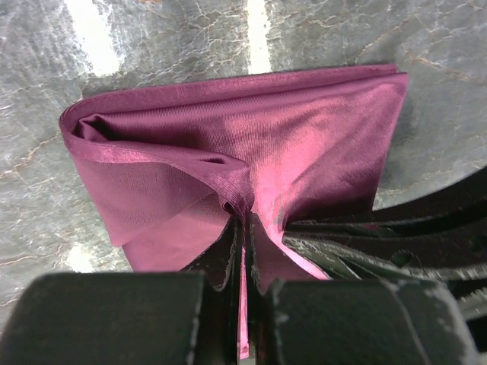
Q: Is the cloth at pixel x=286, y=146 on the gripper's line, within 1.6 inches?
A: Yes.
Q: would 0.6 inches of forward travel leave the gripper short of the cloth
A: Yes.
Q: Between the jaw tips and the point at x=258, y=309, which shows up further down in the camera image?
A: The point at x=258, y=309.
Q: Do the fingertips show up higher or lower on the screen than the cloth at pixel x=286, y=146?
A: Lower.
